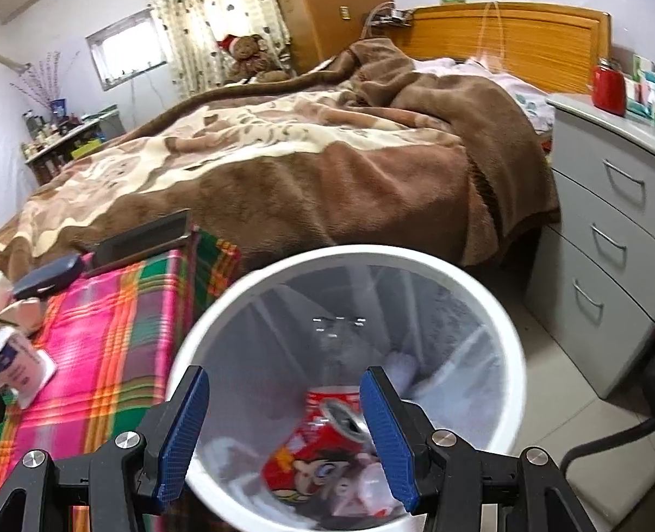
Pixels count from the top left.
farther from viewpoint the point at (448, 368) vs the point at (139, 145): The point at (139, 145).
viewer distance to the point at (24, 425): 18 cm.
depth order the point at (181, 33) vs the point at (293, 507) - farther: The point at (181, 33).
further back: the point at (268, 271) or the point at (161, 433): The point at (268, 271).
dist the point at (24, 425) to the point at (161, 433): 27 cm.
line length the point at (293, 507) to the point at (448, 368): 18 cm.
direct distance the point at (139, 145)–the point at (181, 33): 144 cm.
